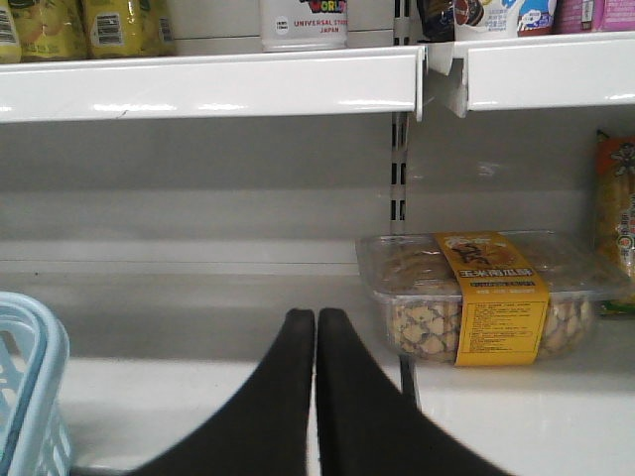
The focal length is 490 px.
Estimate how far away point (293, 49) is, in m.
0.274
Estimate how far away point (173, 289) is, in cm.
66.6
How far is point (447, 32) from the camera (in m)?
0.455
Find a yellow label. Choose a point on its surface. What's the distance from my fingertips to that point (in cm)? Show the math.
Where the fingertips would meet: pixel (319, 343), depth ≈ 12.0 cm
Yellow label: pixel (476, 297), depth ≈ 42.8 cm
Ahead = object depth - fingertip depth = 42.8 - 12.0 = 30.8 cm
Right of the fingertips ≈ 13.7 cm
Down from the fingertips ≈ 3.6 cm
Straight-line distance = sqrt(ahead^2 + right^2 + down^2) = sqrt(30.8^2 + 13.7^2 + 3.6^2) = 33.9 cm
